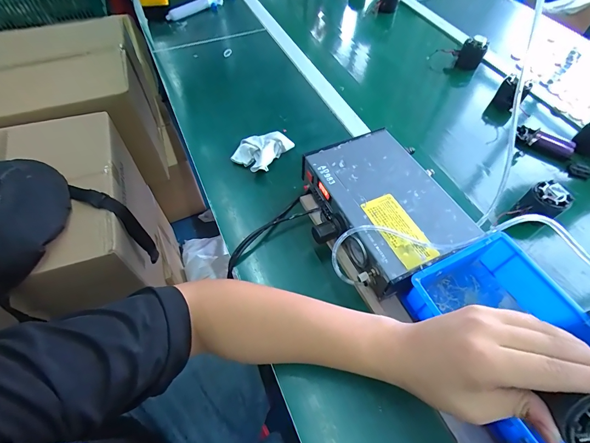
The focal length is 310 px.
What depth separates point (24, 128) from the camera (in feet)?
2.27

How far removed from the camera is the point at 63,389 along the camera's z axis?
240mm

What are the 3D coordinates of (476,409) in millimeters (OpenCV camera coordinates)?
(142, 147, 240)

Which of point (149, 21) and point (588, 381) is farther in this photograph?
point (149, 21)

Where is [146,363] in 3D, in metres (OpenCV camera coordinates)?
(-0.139, 0.133, 0.288)

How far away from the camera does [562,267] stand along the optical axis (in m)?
0.46

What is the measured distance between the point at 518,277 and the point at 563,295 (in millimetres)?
48

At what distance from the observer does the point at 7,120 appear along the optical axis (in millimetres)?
686

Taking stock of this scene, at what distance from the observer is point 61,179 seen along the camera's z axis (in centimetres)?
59.8

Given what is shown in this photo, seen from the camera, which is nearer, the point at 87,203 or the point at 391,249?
the point at 391,249

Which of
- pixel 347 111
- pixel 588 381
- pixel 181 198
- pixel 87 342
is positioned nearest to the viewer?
pixel 588 381

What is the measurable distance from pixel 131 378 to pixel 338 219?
0.978 ft

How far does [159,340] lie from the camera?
0.998 feet

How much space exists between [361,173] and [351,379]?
27.5 cm

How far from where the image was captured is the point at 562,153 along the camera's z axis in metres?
0.57

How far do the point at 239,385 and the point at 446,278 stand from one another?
1.183ft

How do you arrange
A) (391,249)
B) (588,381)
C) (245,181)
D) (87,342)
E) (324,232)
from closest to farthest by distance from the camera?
(588,381), (87,342), (391,249), (324,232), (245,181)

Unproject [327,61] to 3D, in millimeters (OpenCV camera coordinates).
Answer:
(146, -719, 1381)

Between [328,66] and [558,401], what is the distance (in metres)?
1.42

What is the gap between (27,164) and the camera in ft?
2.00

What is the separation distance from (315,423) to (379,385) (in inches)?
3.31

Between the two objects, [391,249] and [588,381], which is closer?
[588,381]

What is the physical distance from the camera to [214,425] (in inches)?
17.35
